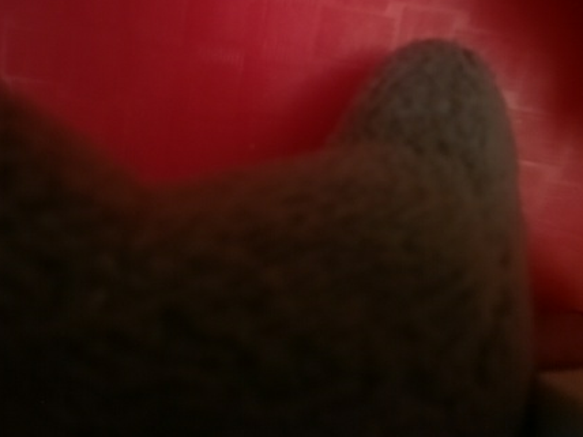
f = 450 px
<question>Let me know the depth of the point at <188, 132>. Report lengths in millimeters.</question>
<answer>~60 millimetres</answer>
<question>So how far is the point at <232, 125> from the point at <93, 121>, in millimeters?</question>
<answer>~19 millimetres</answer>
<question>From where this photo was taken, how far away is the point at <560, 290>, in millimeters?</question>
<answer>~69 millimetres</answer>
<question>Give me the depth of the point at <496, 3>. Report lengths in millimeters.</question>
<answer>~57 millimetres</answer>
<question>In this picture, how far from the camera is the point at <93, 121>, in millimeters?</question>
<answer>~59 millimetres</answer>
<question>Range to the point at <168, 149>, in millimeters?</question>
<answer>~60 millimetres</answer>
